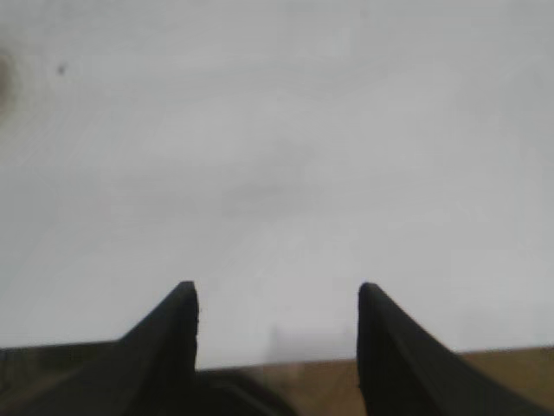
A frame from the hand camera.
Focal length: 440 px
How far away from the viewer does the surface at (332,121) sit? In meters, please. approx. 0.346 m
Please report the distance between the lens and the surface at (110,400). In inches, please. approx. 2.7 in
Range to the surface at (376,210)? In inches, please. approx. 12.6 in
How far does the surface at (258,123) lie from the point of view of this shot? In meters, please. approx. 0.351 m
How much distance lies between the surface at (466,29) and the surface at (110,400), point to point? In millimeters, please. approx. 379 mm
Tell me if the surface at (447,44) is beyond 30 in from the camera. nope
